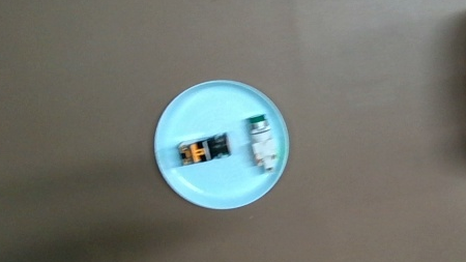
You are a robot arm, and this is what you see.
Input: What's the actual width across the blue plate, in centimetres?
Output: around 18.8 cm
